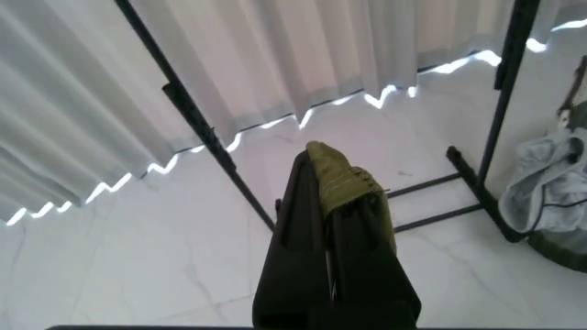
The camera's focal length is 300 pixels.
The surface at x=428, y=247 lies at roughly 1.0 meters from the camera.
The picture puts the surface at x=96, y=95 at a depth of 1.3 meters.
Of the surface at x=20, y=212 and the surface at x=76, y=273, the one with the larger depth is the surface at x=20, y=212.
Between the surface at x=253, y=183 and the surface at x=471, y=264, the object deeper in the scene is the surface at x=253, y=183.
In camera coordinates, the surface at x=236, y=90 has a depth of 1.5 meters.
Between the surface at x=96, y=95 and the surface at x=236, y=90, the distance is 0.6 meters.
